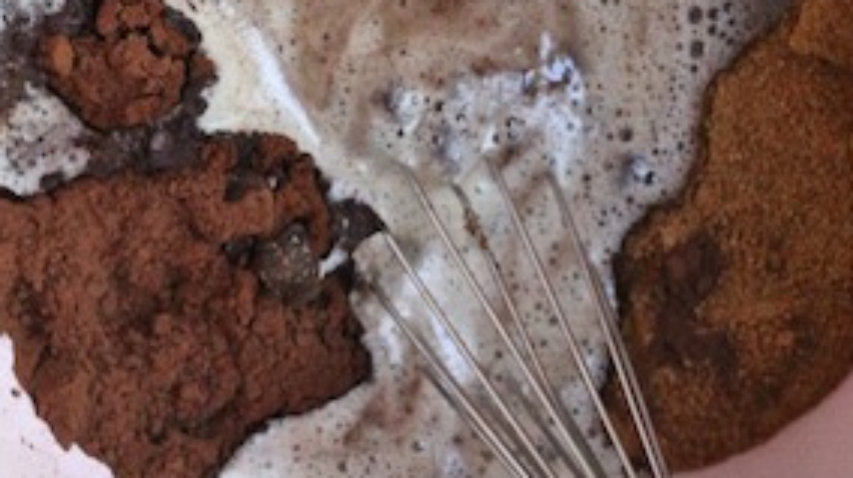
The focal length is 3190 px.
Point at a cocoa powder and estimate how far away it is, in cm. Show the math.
Position in the image: (154, 260)
Opposite edges: (76, 7), (214, 476)
Size in the image = sqrt((214 - 76)^2 + (476 - 7)^2) = 489 px
Physical size: about 8.0 cm
Distance = focal length * physical size / size in the image = 3190 * 8.0 / 489 = 52.2 cm
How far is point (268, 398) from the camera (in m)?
0.528
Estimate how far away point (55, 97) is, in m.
0.525
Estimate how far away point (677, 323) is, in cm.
52.9
